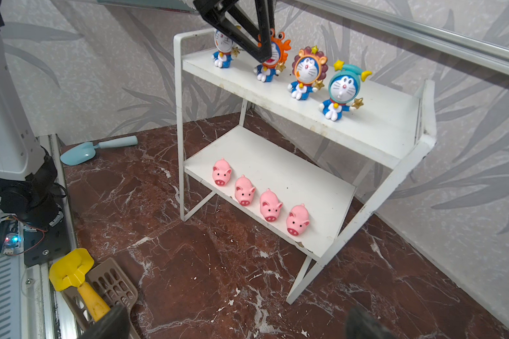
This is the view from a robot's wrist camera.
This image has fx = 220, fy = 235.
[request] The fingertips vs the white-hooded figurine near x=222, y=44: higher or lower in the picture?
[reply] The fingertips are lower in the picture.
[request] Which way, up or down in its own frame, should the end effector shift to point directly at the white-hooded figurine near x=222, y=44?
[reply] You'd move up.
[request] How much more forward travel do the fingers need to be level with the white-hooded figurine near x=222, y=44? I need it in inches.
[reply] 10.0 in along the approach axis.
